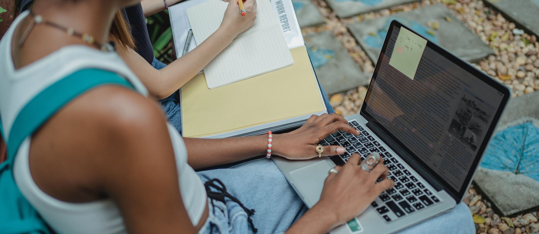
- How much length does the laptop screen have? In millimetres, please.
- 253 mm
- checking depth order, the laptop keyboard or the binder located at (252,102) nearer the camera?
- the laptop keyboard
